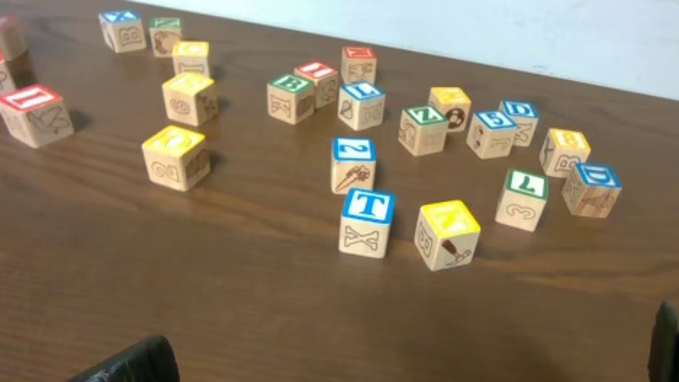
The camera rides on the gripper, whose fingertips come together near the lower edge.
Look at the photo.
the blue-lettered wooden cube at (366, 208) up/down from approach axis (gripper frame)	4.9 cm down
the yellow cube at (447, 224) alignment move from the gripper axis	2.2 cm to the right, 5.8 cm down
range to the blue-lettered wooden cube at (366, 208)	28.6 cm
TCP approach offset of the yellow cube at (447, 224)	18.4 cm
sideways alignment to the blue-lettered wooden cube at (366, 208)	2.7 cm to the left
